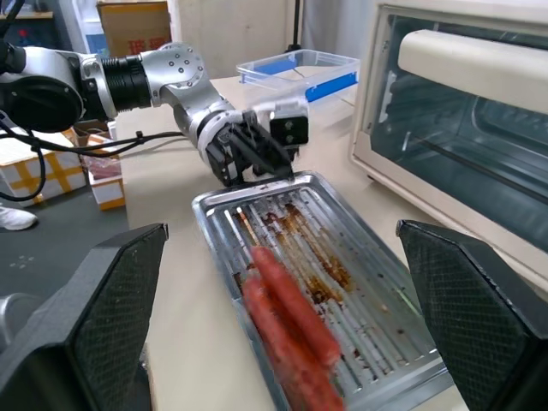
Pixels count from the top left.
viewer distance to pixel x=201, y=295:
11 inches
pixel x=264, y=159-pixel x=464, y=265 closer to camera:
pixel x=464, y=265
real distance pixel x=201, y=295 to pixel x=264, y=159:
5 inches
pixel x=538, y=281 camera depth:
10 inches
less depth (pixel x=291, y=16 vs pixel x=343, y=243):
pixel x=343, y=243
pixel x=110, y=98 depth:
13 inches
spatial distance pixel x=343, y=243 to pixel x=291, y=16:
36 inches
